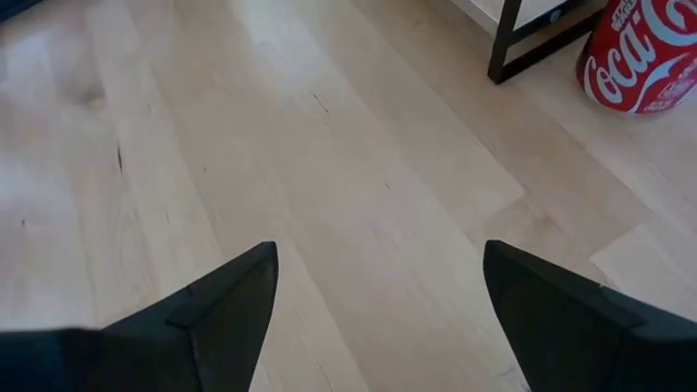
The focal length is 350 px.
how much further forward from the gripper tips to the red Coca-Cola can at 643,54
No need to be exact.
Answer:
About 4 in
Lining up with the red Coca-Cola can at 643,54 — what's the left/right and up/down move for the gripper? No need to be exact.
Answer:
6 in to the right and 2 in up
